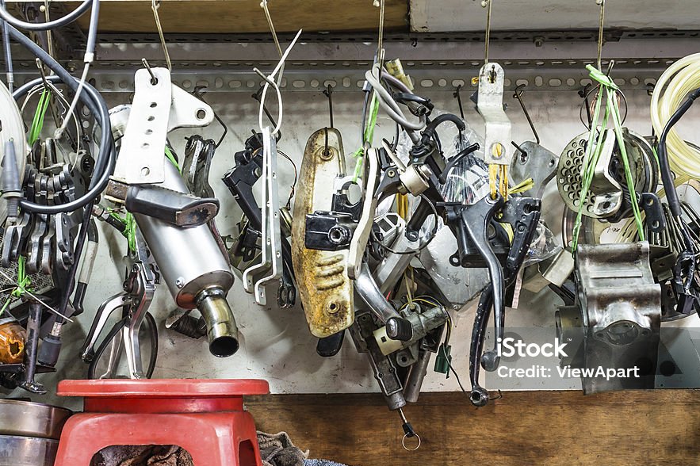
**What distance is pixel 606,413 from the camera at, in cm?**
141.7 centimeters

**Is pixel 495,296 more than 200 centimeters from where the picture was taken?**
Nope

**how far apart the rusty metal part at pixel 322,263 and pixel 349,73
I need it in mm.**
288 millimeters

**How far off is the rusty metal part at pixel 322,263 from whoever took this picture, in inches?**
50.7 inches

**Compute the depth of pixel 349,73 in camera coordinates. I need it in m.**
1.465 meters

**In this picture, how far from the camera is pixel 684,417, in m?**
1.414 meters

